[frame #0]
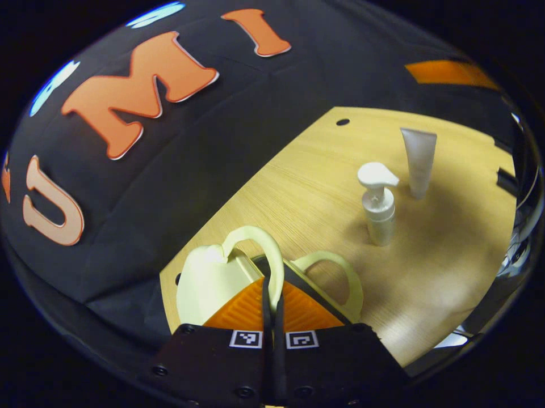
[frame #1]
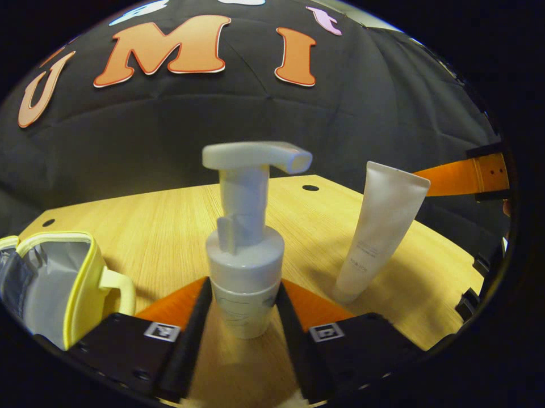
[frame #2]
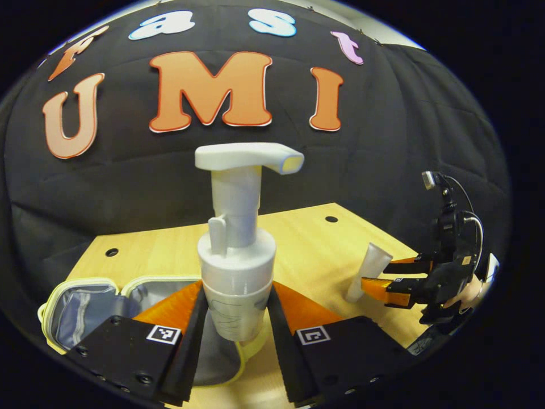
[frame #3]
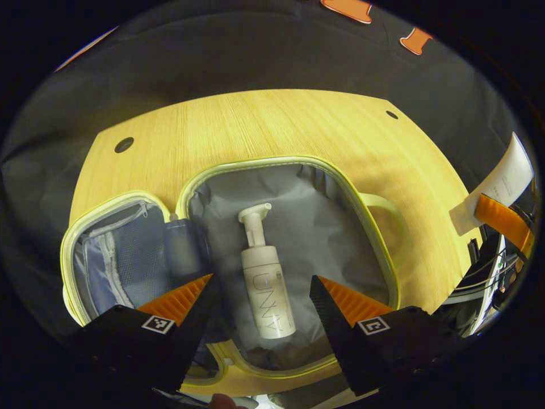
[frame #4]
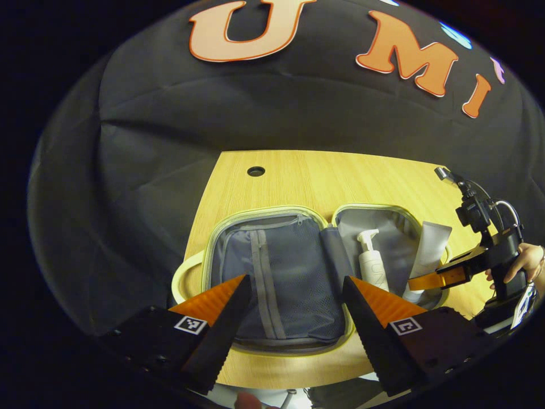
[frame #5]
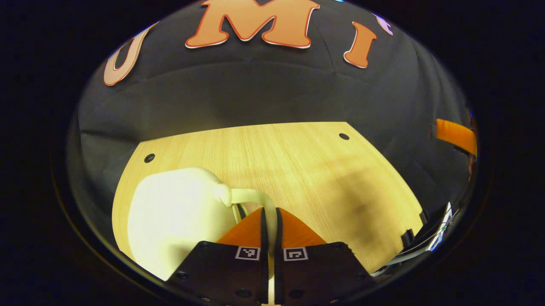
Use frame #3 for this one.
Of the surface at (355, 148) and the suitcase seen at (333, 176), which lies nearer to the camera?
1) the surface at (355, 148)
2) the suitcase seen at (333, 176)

2

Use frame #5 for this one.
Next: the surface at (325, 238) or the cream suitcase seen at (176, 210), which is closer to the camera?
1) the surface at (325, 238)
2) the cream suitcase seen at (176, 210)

2

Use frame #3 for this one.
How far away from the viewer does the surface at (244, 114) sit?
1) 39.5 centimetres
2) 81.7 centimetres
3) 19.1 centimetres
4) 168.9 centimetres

1

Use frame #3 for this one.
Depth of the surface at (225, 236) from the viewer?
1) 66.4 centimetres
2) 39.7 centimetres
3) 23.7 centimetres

3

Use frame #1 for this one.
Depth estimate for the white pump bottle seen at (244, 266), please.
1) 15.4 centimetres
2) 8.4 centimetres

2

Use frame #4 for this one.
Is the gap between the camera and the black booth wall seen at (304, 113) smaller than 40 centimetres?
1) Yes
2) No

2

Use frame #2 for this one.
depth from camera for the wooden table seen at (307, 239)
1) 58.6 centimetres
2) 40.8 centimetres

1

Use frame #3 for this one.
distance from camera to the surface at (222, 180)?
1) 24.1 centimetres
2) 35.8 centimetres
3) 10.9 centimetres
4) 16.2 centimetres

1

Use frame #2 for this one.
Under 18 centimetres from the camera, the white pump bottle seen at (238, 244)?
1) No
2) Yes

2

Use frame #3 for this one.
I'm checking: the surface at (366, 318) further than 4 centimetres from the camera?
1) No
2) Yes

2

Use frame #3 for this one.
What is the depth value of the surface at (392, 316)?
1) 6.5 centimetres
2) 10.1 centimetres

1

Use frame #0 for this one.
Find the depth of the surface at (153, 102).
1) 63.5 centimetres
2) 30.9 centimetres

2

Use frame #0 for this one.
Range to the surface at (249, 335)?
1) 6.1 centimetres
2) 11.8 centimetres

1

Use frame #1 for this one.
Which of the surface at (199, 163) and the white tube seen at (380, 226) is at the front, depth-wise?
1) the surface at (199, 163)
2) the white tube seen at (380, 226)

2

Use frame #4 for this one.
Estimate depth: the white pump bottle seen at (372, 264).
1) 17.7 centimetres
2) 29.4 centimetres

2

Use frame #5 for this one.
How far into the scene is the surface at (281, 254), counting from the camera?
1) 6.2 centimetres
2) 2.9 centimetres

1

